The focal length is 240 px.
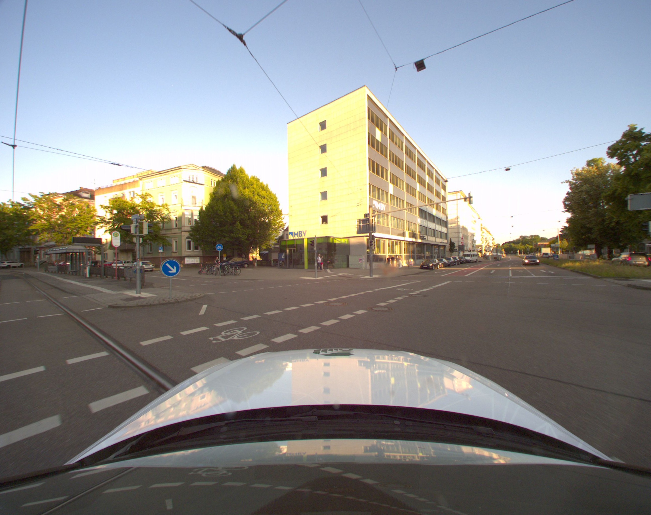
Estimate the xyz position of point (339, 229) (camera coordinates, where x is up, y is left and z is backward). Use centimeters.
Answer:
(355, -134, -3271)

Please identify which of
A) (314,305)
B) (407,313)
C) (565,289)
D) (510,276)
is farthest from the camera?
(510,276)

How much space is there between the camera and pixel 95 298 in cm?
1015

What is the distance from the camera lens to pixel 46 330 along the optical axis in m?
5.55

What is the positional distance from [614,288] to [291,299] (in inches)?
551

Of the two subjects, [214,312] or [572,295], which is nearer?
[214,312]

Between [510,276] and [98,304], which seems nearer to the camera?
[98,304]

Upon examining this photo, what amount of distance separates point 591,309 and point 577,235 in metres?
70.2

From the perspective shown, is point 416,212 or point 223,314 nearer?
point 223,314

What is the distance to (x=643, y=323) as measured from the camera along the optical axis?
5191mm

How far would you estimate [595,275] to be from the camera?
16.4 metres

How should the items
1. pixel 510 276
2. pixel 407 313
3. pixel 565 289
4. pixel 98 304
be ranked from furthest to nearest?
pixel 510 276, pixel 565 289, pixel 98 304, pixel 407 313

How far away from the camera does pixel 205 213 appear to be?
32584 mm

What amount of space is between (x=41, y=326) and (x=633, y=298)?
57.2ft

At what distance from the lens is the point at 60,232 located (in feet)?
160

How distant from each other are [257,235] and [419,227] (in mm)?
30837

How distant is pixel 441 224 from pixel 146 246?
64.6m

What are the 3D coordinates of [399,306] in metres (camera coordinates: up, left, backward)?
(-1.50, -2.13, -7.41)

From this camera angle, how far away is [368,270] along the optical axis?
26399 millimetres

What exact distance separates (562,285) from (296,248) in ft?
82.4

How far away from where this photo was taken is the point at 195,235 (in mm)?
33103

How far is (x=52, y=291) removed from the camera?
13546 mm

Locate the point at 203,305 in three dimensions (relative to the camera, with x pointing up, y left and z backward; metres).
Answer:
(-1.61, 4.20, -8.05)
